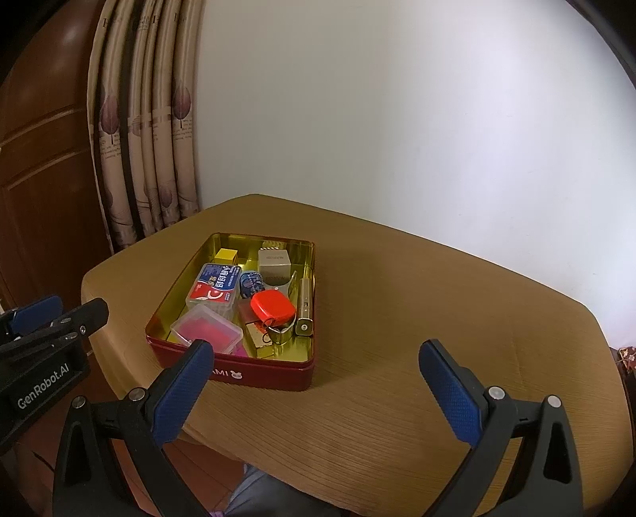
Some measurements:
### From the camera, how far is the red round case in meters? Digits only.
0.289

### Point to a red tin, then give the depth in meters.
262,372, 0.224 m

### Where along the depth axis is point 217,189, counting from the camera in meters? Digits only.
0.861

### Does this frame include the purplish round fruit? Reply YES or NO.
NO

